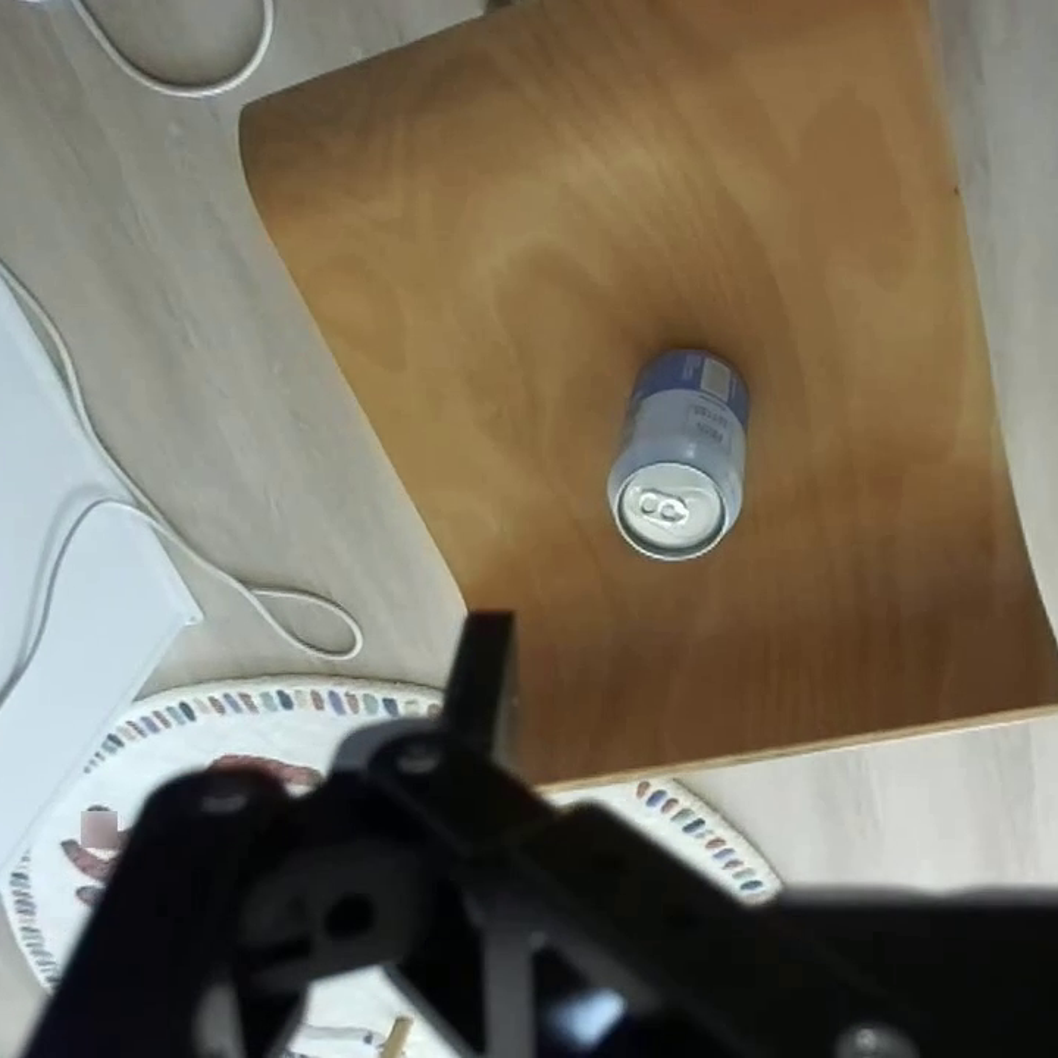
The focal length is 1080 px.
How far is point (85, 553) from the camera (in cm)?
127.5
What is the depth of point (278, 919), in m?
0.109
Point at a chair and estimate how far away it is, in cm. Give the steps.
Pixel: (854, 587)
Edge pixels: (379, 440), (981, 316)
Span in the image = sqrt((981 - 379)^2 + (440 - 316)^2) = 615 px
Physical span: about 35.6 cm
Depth = focal length * physical span / span in the image = 1080 * 35.6 / 615 = 62.5 cm
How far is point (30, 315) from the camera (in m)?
1.208
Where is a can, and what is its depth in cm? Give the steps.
Pixel: (682, 443)
Edge pixels: (620, 452), (745, 458)
Span in the image = sqrt((745 - 620)^2 + (458 - 452)^2) = 125 px
Physical span: about 6.6 cm
Depth = focal length * physical span / span in the image = 1080 * 6.6 / 125 = 57.0 cm
